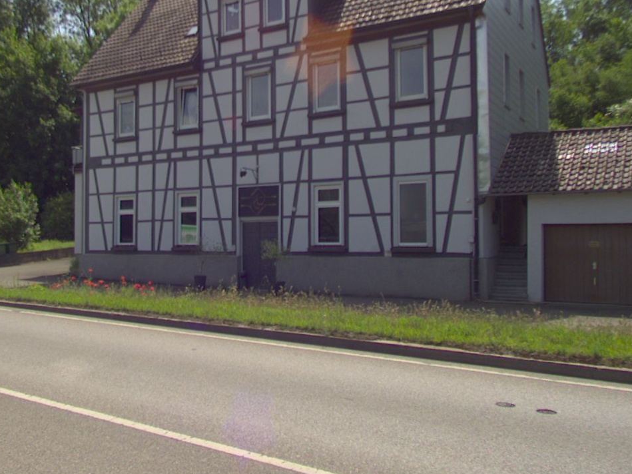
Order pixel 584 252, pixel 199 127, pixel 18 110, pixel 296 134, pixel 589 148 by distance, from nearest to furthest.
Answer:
pixel 584 252
pixel 589 148
pixel 296 134
pixel 199 127
pixel 18 110

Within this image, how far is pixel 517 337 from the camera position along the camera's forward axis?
825 cm

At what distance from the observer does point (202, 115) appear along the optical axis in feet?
79.4

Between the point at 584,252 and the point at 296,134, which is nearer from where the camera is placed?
the point at 584,252

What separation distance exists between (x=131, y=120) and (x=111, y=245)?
5053 mm

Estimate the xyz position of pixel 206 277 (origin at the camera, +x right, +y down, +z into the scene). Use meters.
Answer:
(-3.97, 1.44, 23.83)

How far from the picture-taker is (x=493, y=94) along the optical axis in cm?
2052

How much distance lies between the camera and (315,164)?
2218cm

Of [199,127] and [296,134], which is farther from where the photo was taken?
[199,127]

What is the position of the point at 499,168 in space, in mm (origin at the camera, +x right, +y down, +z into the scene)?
(5355, -2009, 20891)

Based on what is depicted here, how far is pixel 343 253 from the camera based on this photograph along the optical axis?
21619 mm

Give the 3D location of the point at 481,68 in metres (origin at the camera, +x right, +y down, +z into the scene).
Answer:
(4.62, -4.69, 19.87)

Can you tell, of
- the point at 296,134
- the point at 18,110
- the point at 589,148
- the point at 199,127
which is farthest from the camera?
the point at 18,110

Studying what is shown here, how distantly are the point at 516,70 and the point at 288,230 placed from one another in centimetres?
945

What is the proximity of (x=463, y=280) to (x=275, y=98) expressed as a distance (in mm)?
8538

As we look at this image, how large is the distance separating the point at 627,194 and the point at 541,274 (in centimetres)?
290

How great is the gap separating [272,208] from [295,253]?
1.72 metres

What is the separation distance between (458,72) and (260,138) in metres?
6.85

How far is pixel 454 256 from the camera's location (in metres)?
20.2

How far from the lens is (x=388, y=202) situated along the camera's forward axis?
829 inches

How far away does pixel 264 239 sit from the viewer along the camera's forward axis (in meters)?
23.1

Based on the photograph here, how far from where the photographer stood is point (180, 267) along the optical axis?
2441 centimetres

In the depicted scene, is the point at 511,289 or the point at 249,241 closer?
the point at 511,289
